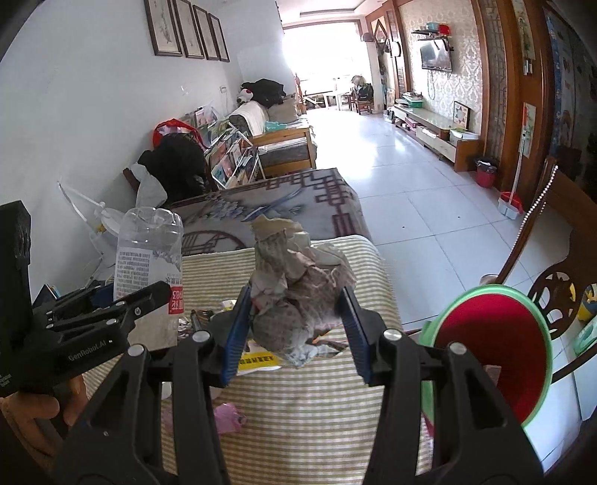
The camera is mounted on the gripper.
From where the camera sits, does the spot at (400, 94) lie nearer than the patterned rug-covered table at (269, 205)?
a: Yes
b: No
b
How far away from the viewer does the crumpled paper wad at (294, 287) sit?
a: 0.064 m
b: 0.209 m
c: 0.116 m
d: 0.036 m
c
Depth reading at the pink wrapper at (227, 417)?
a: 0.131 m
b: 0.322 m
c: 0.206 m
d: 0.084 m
c
